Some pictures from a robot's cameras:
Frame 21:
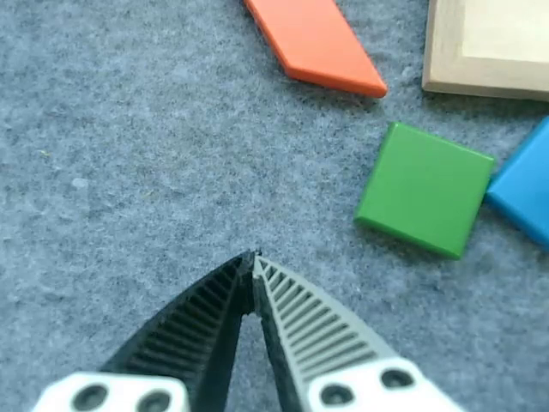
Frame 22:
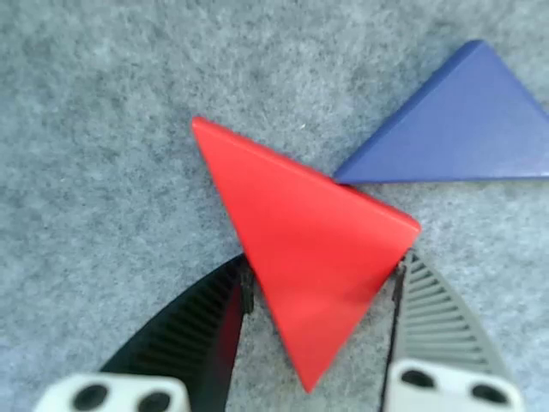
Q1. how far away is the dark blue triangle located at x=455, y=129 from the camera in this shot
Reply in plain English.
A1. It's 9.5 cm away.

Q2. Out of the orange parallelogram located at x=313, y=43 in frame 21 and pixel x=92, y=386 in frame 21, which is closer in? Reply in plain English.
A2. Pixel x=92, y=386 in frame 21, it seems.

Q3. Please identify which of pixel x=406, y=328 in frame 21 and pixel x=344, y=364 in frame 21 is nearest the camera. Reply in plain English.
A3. pixel x=344, y=364 in frame 21

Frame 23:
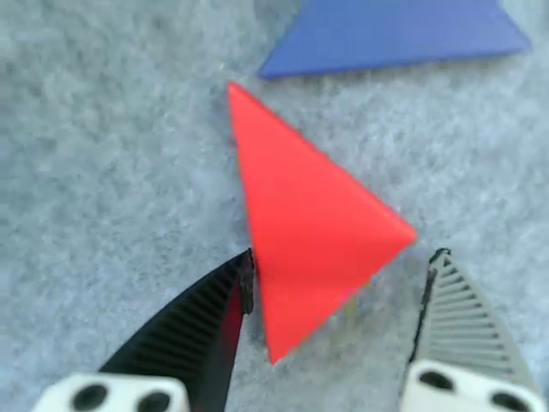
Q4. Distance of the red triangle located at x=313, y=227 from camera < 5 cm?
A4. no

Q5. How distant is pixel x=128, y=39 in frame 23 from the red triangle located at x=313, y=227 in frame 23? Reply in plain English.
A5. About 6.9 cm, straight-line.

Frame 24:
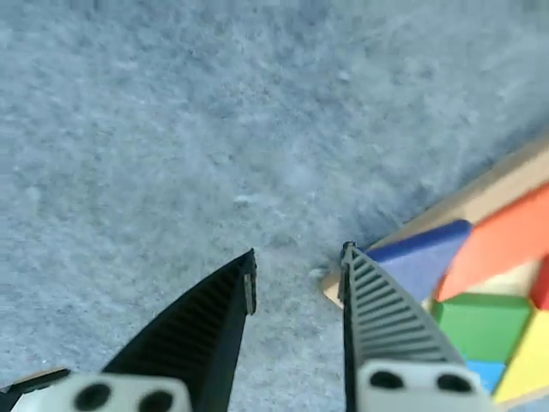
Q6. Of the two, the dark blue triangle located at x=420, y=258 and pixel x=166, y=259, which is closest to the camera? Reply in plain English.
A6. The dark blue triangle located at x=420, y=258 is closest.

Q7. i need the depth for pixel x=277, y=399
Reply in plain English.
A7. 22.9 cm, roughly.

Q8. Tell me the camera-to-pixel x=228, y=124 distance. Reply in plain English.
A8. It's 14.1 cm away.

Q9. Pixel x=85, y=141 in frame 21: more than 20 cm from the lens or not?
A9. no

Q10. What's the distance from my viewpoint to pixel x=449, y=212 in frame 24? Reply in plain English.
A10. I'd estimate 14.1 cm.

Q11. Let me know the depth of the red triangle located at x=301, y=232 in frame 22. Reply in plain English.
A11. The camera is 10.9 cm from the red triangle located at x=301, y=232 in frame 22.

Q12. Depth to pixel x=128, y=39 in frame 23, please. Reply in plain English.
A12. About 9.9 cm.

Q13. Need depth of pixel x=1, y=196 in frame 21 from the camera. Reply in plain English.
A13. The camera is 14.6 cm from pixel x=1, y=196 in frame 21.

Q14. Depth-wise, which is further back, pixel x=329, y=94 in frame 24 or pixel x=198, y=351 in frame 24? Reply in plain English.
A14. Pixel x=329, y=94 in frame 24 sits farther back.

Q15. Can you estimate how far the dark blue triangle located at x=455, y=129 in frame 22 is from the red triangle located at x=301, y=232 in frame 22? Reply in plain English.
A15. About 4.7 cm apart.

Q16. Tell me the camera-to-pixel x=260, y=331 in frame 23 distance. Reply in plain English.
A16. Its depth is about 14.1 cm.

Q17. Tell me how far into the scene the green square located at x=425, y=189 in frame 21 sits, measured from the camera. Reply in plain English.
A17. The green square located at x=425, y=189 in frame 21 sits about 12.4 cm away.

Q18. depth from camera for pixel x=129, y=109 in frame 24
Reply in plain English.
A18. Approximately 14.2 cm.

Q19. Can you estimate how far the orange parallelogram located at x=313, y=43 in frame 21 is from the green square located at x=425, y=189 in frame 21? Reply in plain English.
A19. About 6.1 cm, straight-line.

